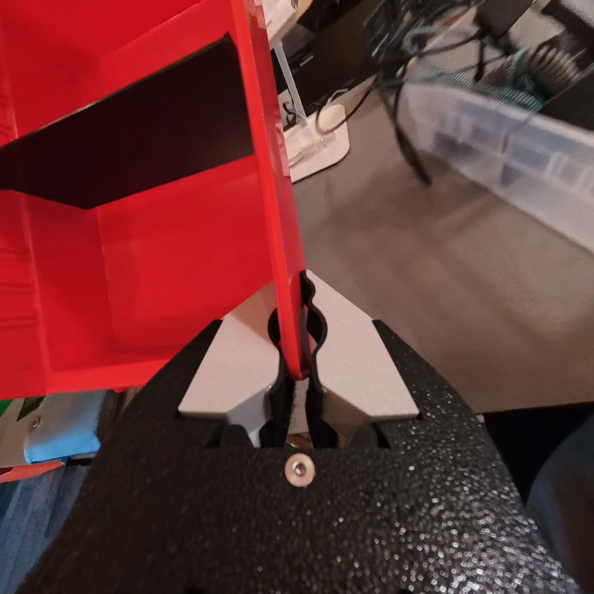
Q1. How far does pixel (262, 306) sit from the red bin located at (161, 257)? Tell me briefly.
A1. Approximately 5.8 inches.

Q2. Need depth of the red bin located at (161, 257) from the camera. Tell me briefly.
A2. 8.1 inches from the camera.

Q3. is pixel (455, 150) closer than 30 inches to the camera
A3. yes

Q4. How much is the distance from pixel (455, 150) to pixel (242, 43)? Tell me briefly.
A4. roughly 11.2 inches

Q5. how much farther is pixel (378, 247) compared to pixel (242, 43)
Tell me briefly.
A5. Pixel (378, 247) sits 8.7 inches further back.

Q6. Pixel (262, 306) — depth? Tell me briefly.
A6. It's about 4.1 inches away.

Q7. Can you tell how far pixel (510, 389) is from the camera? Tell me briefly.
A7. Looks like 8.0 inches.

